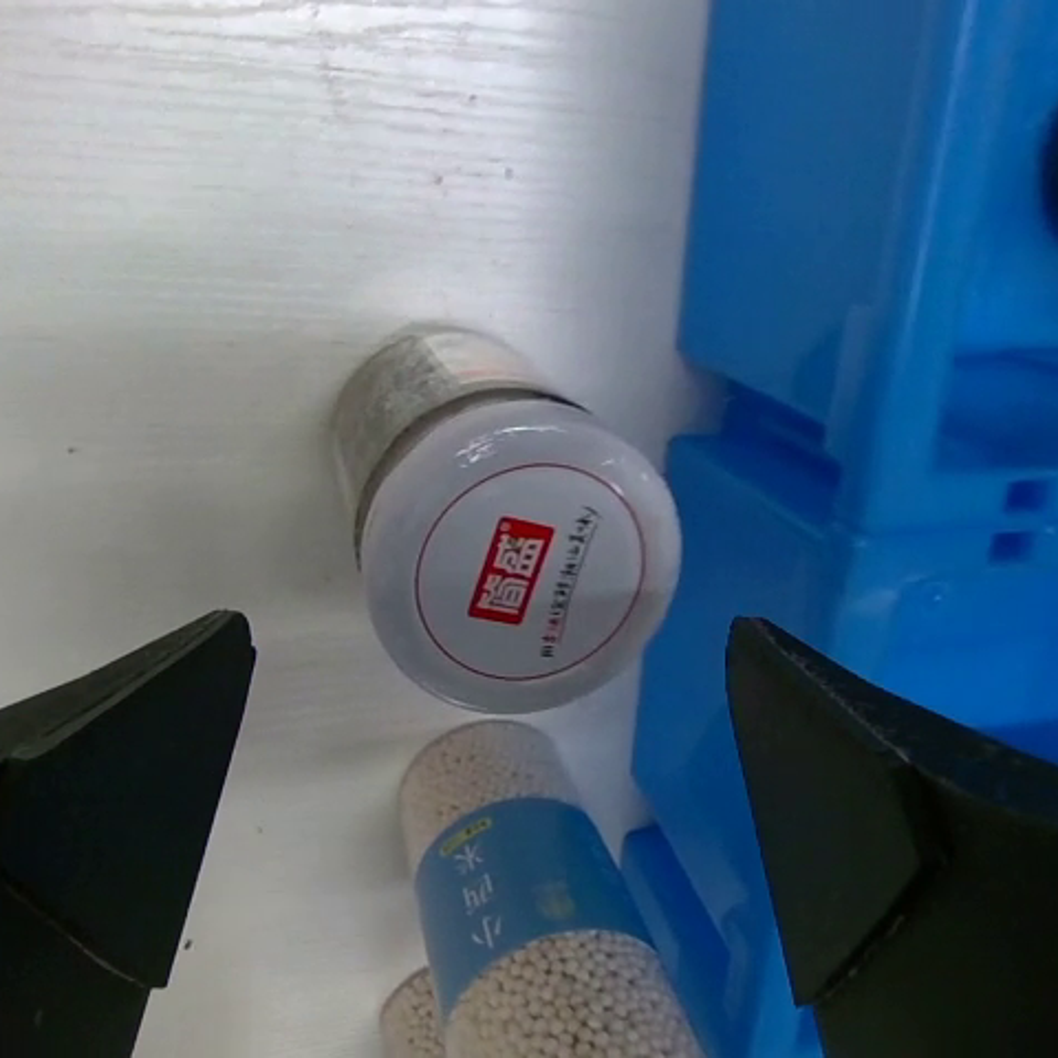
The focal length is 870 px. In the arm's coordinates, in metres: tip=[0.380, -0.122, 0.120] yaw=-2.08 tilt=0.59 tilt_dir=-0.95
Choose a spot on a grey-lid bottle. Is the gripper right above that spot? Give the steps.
Grey-lid bottle: at (523, 554)
Spot straight below the gripper: (466, 604)
Error right in the picture: about 0.010 m
Error up in the picture: about 0.009 m
Picture right, in the arm's axes = (cos(yaw), sin(yaw)) = (cos(-2.08), sin(-2.08)) = (-0.487, -0.873)
Picture up, in the arm's axes = (-sin(yaw), cos(yaw)) = (0.873, -0.487)
Move = error right * picture right + error up * picture up = 0.010 * (-0.487, -0.873) + 0.009 * (0.873, -0.487) = (0.003, -0.013) m
New position = tip + move = (0.380, -0.122) + (0.003, -0.013) = (0.383, -0.135) m
Length of the move = sqrt(0.003^2 + (-0.013)^2) = 0.013 m
Lined up (within 0.02 m)? 0.013 < 0.02, so yes
